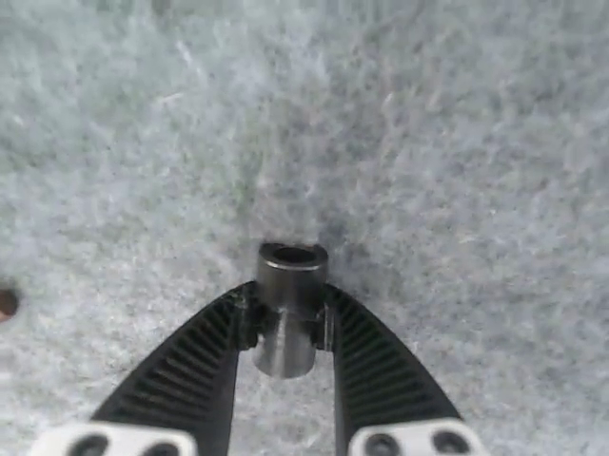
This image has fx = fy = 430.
Input: What distance separates point x=496, y=408 from the camera (centimeters)?
Output: 13.8
Input: Looking at this photo, what's the depth of point x=509, y=184 (centimeters)?
Output: 11.1
Input: From the camera's point of view, which is nearer: point x=559, y=52 or point x=182, y=268?
Output: point x=559, y=52
Input: Looking at this photo, is point x=463, y=220 farther from the camera than point x=141, y=382? (yes/no)
Output: yes
Input: Next, the distance between the dark sleeve at x=292, y=272 and point x=463, y=220. Report lengths in centimeters.
Output: 4.8
Input: Tell me how far into the scene the dark sleeve at x=292, y=272 sits, measured from the camera. Report lengths in centimeters.
Output: 10.3
